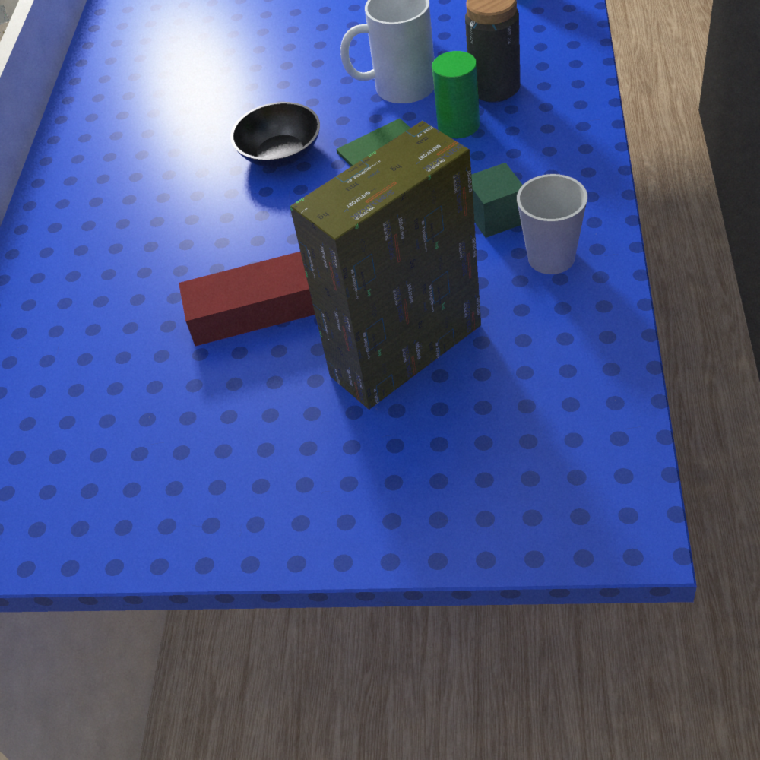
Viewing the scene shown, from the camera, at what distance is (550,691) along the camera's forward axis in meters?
1.643

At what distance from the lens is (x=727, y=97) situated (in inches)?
84.23

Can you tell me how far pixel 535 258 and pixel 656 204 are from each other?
1.274 meters

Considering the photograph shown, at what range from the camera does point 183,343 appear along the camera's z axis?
1111mm

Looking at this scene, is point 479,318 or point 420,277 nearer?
point 420,277

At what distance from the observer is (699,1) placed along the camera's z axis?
2.719m

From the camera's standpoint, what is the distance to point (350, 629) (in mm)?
1745

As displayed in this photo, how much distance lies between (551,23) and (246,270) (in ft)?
1.850

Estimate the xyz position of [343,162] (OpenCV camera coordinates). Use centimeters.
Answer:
(-4.3, -25.1, 126.4)

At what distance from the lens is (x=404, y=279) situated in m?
0.951

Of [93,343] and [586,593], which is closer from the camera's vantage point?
[586,593]

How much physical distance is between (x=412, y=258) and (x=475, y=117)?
37.8cm

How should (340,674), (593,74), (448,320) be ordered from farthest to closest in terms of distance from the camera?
(340,674) > (593,74) > (448,320)

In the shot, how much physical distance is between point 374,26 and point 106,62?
0.407 meters

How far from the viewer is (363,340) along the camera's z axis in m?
0.961

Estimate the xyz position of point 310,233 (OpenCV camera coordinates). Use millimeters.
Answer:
(-57, -119, 892)

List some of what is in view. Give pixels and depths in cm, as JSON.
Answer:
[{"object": "block", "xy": [246, 299], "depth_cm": 108.7}, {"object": "mug", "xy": [396, 49], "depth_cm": 126.3}]

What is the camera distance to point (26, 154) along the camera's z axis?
1.340m
